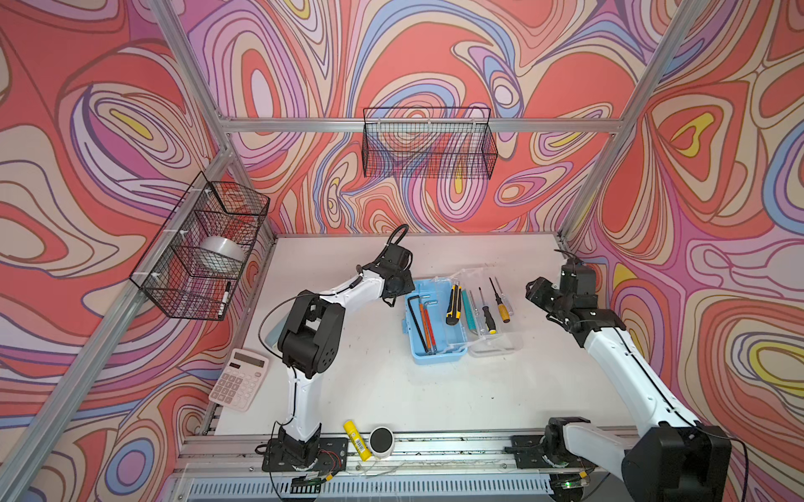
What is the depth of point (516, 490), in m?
0.709
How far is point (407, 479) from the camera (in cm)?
71.9
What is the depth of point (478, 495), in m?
0.703
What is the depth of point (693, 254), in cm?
71.4
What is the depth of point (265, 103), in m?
0.889
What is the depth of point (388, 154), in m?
1.027
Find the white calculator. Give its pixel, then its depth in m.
(240, 373), 0.858 m
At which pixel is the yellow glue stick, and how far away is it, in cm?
(365, 452), 73.2 cm
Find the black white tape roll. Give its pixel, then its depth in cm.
(381, 439), 72.4 cm
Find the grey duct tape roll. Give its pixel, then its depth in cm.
(223, 245), 75.5 cm
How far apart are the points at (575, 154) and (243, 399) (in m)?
1.251
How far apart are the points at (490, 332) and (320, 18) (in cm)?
90.5
